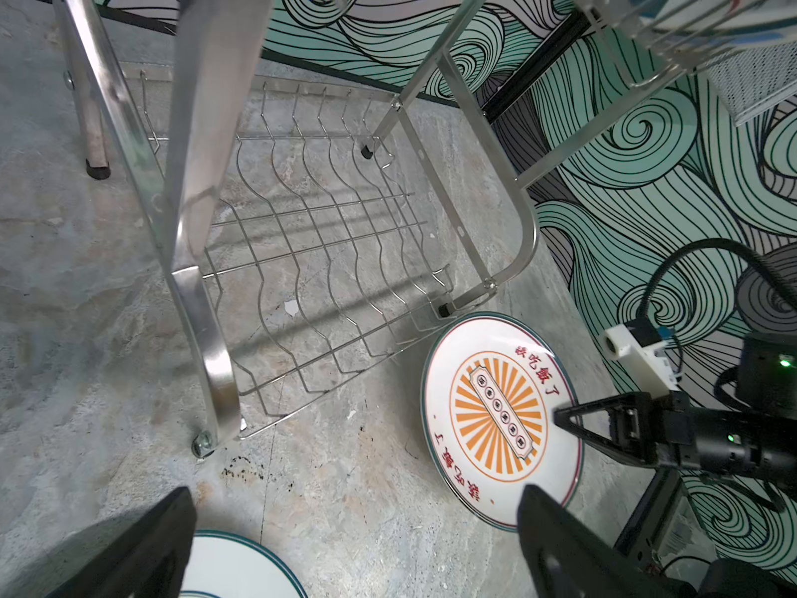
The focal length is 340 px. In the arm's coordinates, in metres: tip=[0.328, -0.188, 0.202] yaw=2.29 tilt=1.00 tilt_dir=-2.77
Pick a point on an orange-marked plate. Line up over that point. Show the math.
Orange-marked plate: pixel (497, 384)
Spot straight below the gripper: (226, 490)
Error right in the picture ≈ 0.283 m
Error up in the picture ≈ 0.097 m
Picture right, in the arm's axes = (cos(yaw), sin(yaw)) = (cos(2.29), sin(2.29)) = (-0.659, 0.752)
Picture up, in the arm's axes = (-sin(yaw), cos(yaw)) = (-0.752, -0.659)
Move = error right × picture right + error up × picture up = 0.283 × (-0.659, 0.752) + 0.097 × (-0.752, -0.659) = (-0.259, 0.149) m
Goal = tip + move = (0.328, -0.188) + (-0.259, 0.149) = (0.069, -0.039) m
Length of the move = √((-0.259)² + 0.149²) = 0.299 m
Lined up before moving (within 0.02 m)? 0.299 ≥ 0.02, so no
